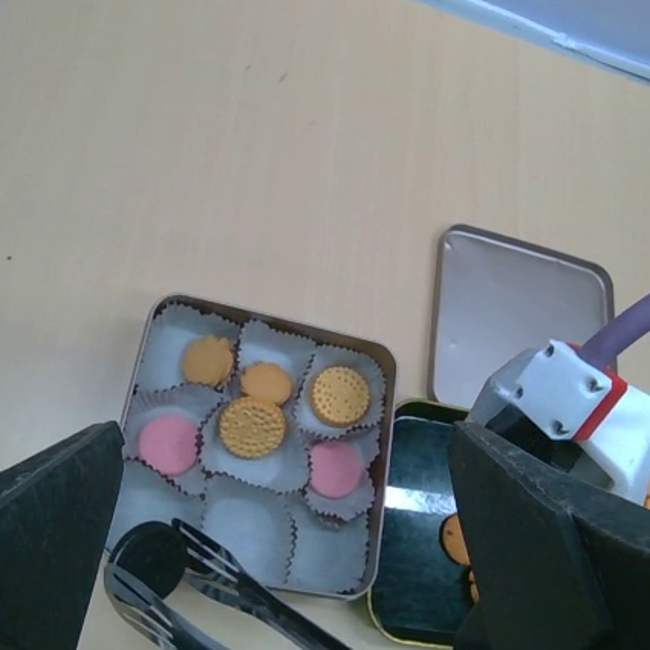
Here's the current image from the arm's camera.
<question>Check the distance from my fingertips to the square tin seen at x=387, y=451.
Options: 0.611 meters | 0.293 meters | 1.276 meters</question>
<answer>0.293 meters</answer>
